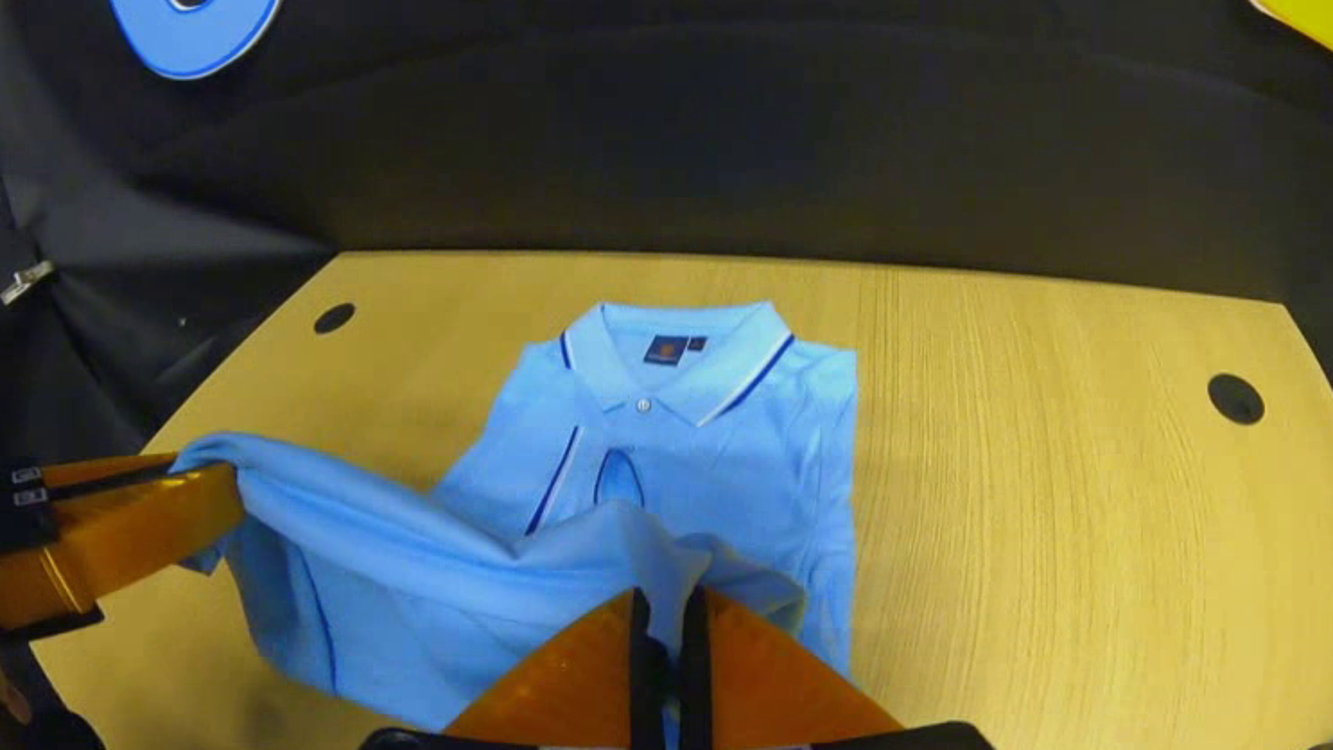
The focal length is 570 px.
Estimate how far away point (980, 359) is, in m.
0.360
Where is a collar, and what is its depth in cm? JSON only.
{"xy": [743, 329], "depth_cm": 42.2}
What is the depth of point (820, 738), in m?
0.071
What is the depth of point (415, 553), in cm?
16.4
